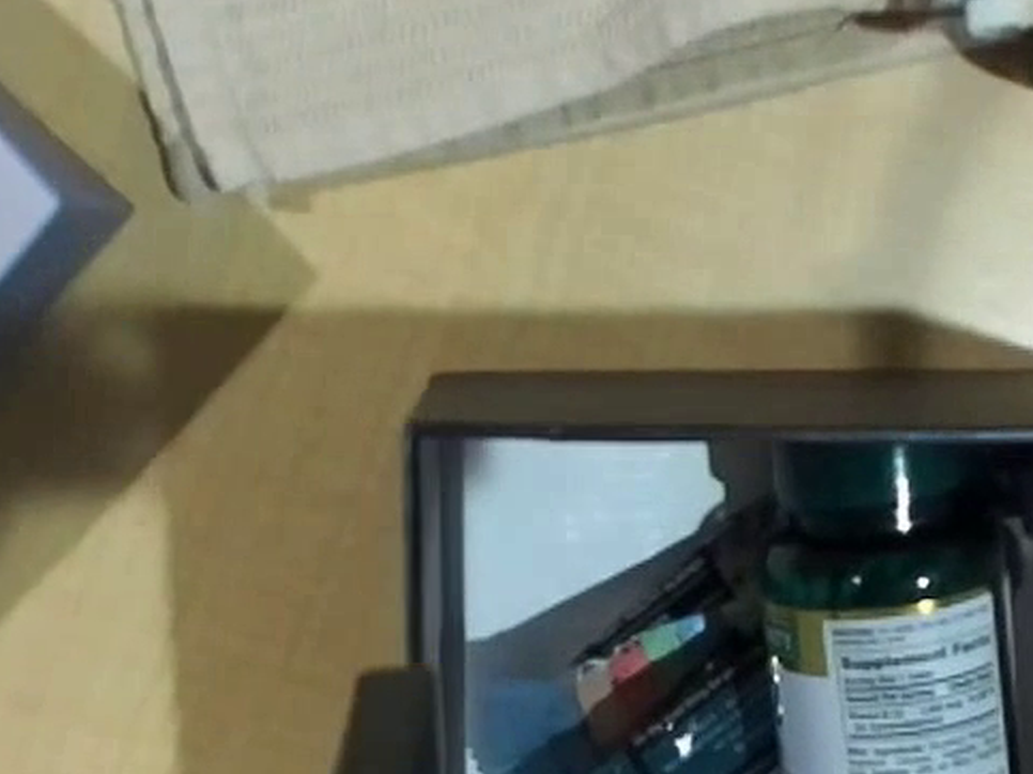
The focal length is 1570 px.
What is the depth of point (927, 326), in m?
0.351
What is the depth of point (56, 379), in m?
0.342
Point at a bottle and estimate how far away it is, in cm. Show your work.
Pixel: (884, 559)
Edges: (780, 702), (1006, 684)
Span in the image = √((1006 - 780)² + (702 - 684)²) = 227 px
Real span ≈ 4.6 cm
Depth = focal length · real span / span in the image = 1570 · 4.6 / 227 = 31.8 cm
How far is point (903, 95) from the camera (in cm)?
33.8
